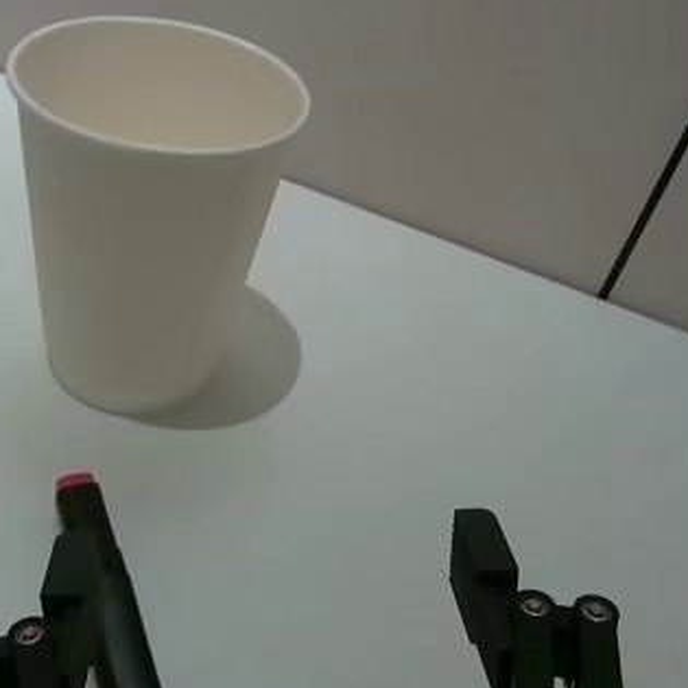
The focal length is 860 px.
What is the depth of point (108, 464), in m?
0.303
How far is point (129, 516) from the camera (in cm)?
28.8
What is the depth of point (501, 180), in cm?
41.8
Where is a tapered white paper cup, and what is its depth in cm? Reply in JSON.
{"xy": [158, 125], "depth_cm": 30.7}
